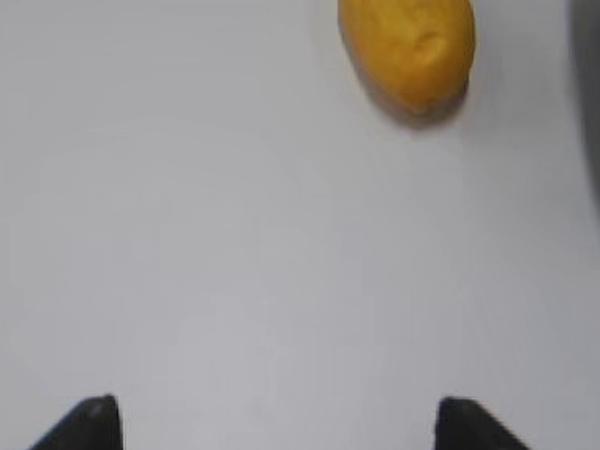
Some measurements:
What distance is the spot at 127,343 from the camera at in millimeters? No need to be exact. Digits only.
365
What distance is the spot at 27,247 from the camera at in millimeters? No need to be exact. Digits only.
387
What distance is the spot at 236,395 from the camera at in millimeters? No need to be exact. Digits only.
354
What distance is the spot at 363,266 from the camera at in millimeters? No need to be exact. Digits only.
386
